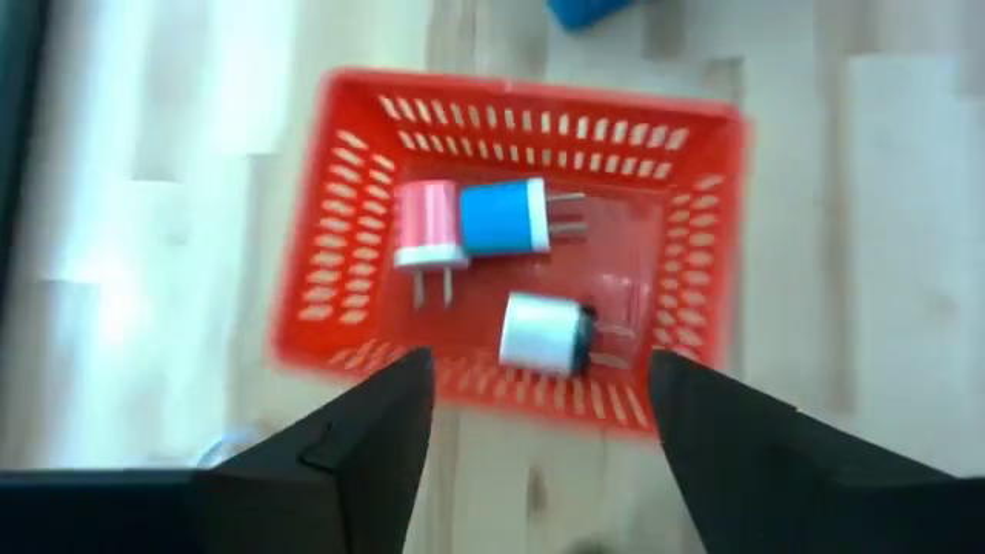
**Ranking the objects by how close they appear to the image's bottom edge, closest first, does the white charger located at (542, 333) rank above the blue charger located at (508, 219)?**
Yes

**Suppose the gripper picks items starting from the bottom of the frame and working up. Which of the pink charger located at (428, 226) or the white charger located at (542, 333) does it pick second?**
The pink charger

